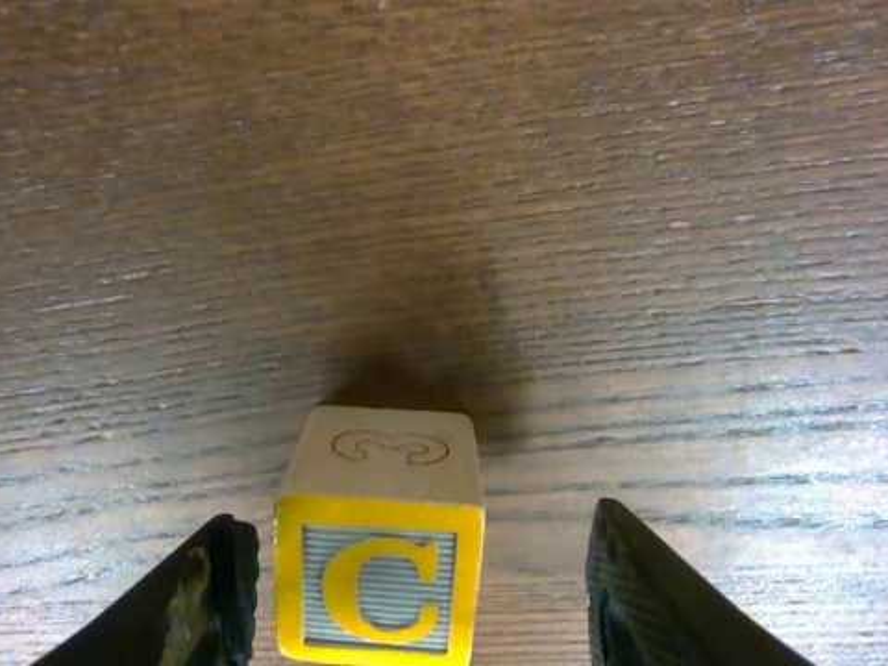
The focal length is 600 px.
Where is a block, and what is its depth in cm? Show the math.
Location: (382, 515)
Opposite edges: (275, 532), (481, 539)
Size in the image = sqrt((481 - 275)^2 + (539 - 532)^2) = 206 px
Real size: about 2.9 cm
Depth = focal length * real size / size in the image = 600 * 2.9 / 206 = 8.4 cm
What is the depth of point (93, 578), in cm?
12.8
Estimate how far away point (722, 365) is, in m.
0.11
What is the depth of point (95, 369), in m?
0.11
